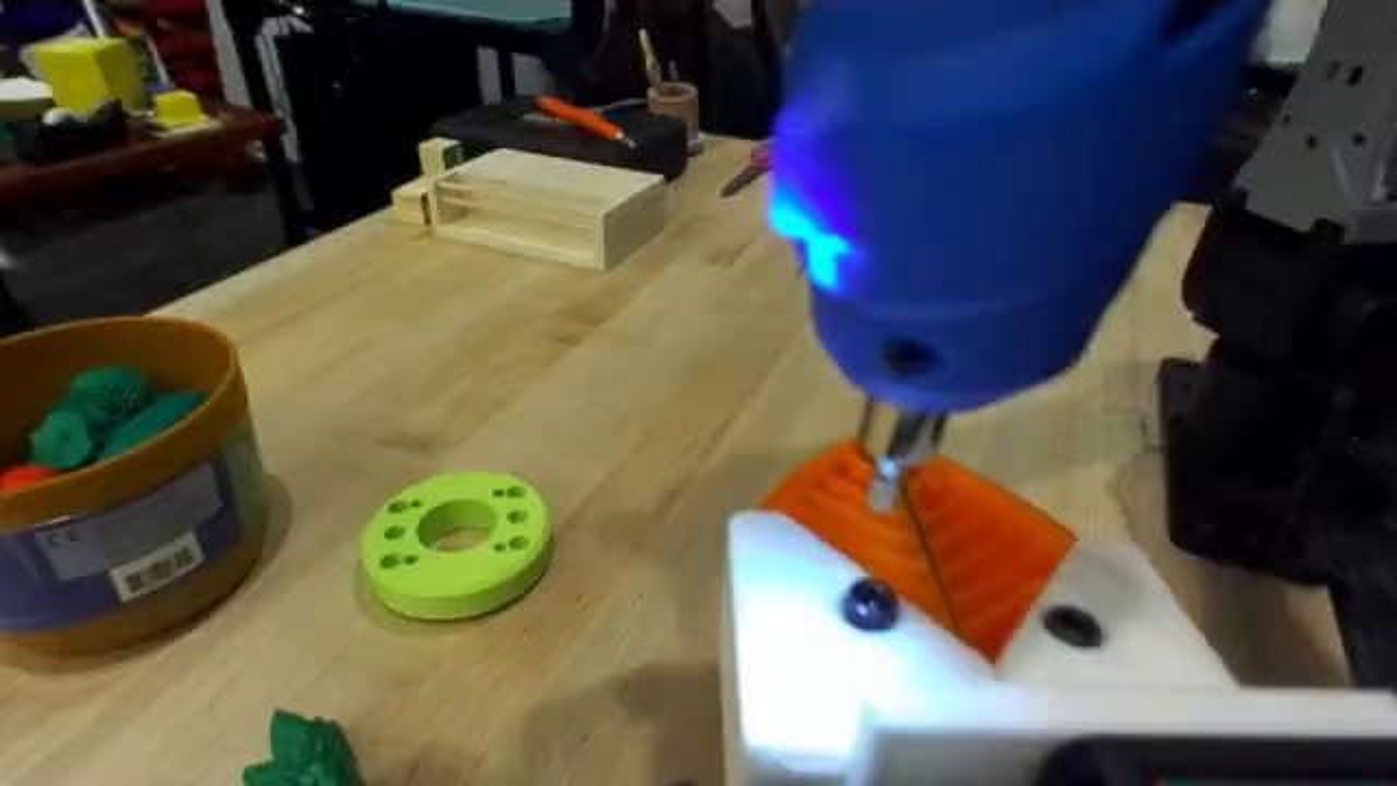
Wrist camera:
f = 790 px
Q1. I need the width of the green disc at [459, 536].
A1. 0.087 metres

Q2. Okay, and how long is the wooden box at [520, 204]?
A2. 0.214 metres

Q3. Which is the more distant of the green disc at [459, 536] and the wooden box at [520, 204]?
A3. The wooden box

